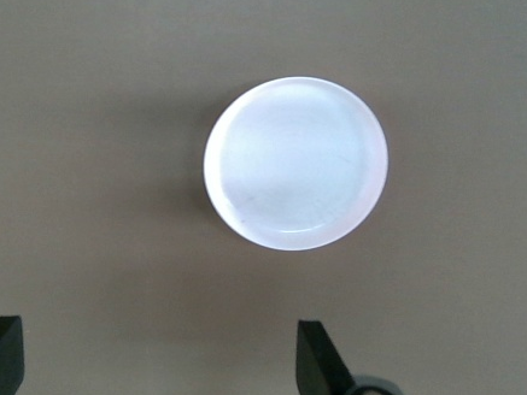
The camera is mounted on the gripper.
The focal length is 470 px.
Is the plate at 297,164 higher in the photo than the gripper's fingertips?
yes
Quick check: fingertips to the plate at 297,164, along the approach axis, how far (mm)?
331 millimeters
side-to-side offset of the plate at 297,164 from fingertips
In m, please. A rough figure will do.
0.12 meters to the right
